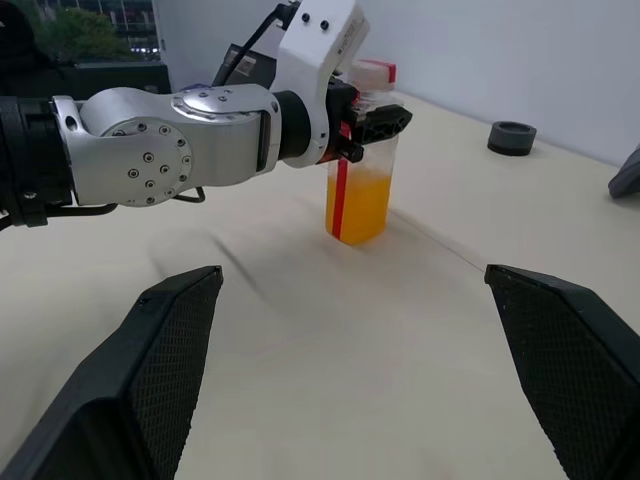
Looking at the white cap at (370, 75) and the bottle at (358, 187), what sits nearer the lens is the white cap.
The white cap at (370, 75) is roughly 2.3 centimetres across.
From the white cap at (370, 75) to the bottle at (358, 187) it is 10.1 centimetres.
